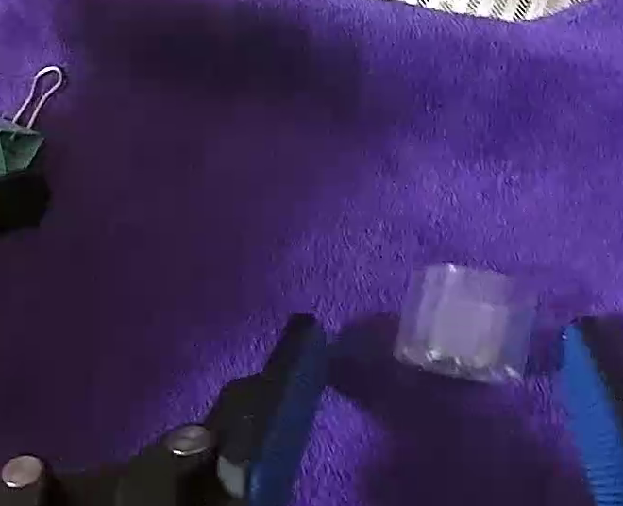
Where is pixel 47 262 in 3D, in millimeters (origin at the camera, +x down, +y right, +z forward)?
(5, -84, 171)

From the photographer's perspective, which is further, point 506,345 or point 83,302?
point 83,302

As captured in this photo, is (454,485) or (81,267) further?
(81,267)

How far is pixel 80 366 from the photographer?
155 mm

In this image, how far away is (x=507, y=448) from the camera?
116 mm

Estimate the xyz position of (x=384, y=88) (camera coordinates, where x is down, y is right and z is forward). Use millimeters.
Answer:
(-40, 17, 137)

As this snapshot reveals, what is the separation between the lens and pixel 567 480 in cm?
10.9

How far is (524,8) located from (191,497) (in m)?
0.16

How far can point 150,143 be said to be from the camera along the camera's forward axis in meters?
0.17

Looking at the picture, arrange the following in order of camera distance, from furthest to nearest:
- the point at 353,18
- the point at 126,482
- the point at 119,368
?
the point at 119,368, the point at 353,18, the point at 126,482

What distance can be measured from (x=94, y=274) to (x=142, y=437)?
1.95 inches

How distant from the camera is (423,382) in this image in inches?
4.98

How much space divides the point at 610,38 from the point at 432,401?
90 millimetres

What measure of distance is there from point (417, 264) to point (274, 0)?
7.6 centimetres

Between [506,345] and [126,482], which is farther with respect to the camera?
[506,345]

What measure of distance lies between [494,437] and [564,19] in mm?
97

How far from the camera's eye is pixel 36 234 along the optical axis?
177 millimetres

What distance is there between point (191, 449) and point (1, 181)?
11.7 cm

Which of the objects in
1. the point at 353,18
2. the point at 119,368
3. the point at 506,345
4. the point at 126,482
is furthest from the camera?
the point at 119,368

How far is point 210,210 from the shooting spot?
6.25 inches

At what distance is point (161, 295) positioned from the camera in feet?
0.51

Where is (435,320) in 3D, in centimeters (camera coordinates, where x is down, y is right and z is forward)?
(1.3, 2.3, 10.9)

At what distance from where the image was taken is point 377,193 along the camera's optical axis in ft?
0.47
